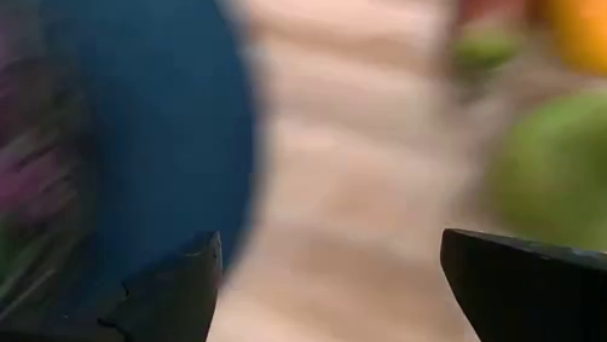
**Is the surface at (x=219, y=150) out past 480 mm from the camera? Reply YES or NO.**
NO.

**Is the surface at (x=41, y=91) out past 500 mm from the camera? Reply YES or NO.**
NO.

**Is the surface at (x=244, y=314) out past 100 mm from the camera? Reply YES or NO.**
YES.

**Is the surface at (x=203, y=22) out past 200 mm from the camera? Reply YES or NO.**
YES.

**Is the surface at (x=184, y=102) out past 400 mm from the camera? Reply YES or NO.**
NO.

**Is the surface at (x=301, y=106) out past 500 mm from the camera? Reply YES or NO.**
NO.

